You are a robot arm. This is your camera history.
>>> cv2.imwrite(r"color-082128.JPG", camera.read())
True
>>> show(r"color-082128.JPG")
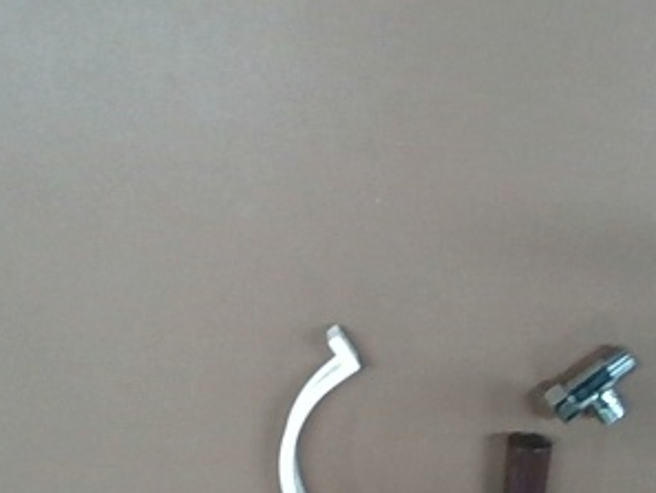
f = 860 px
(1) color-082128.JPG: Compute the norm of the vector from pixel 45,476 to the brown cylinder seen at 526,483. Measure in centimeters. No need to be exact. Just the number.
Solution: 31
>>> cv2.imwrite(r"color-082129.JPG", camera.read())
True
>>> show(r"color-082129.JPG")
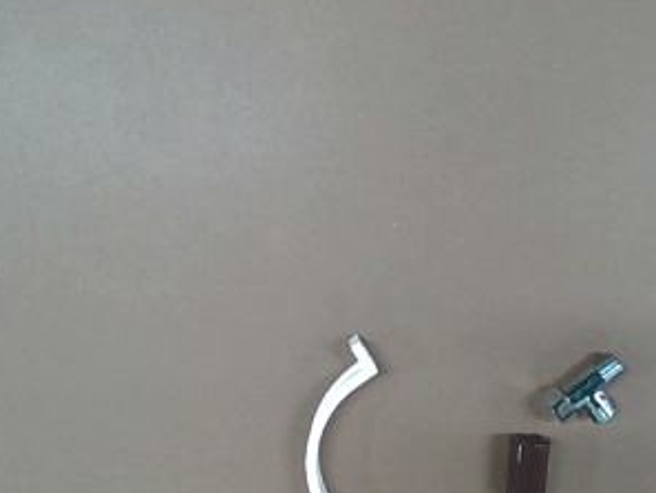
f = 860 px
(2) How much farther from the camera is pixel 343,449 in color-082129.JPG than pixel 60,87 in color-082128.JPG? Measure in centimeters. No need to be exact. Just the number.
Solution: 8
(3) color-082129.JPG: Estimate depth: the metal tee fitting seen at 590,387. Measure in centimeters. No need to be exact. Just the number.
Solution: 58
